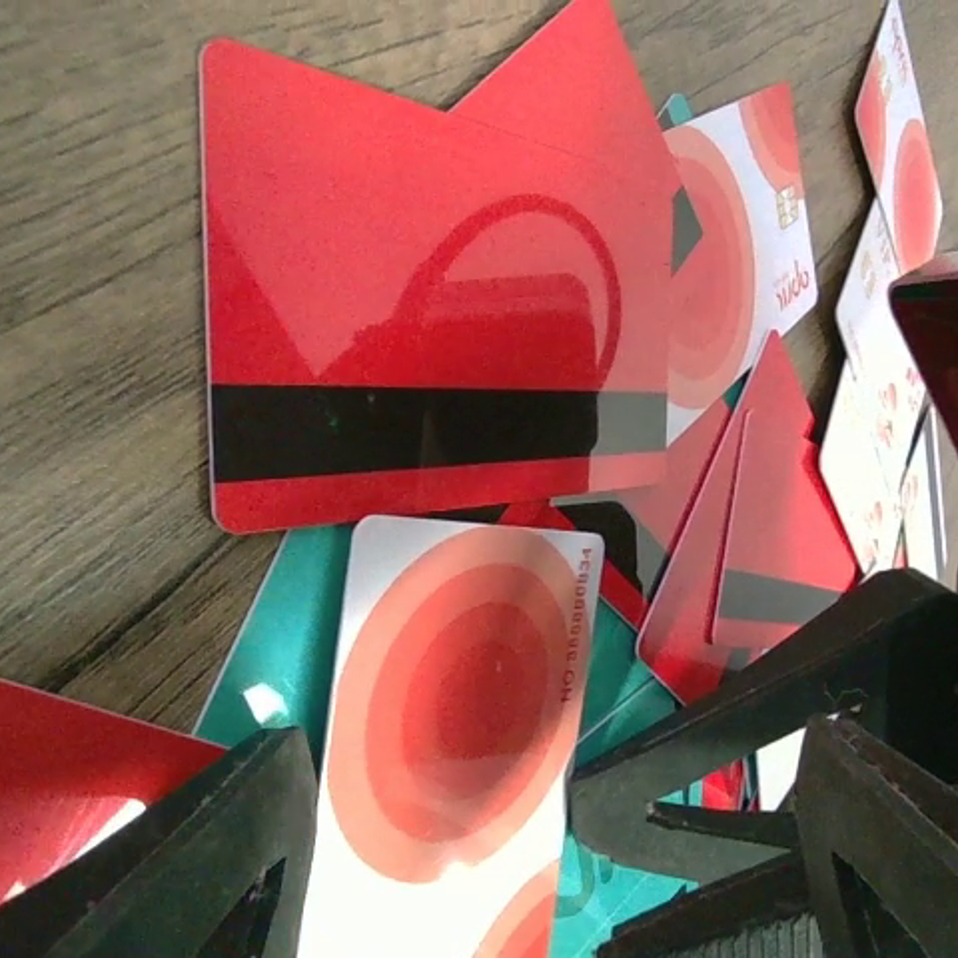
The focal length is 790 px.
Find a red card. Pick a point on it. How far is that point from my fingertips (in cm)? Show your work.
Where the fingertips would meet: pixel (555, 770), depth ≈ 9.5 cm
Red card: pixel (394, 334), depth ≈ 10.3 cm
Ahead = object depth - fingertip depth = 10.3 - 9.5 = 0.8 cm
Right of the fingertips ≈ -2.1 cm
Down from the fingertips ≈ -5.5 cm
Distance = √(ahead² + right² + down²) = √(0.8² + (-2.1)² + (-5.5)²) = 5.9 cm
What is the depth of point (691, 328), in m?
0.16
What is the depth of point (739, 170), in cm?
16.7
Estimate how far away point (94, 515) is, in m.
0.08
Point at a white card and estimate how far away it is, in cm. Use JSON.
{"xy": [466, 629], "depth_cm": 11.7}
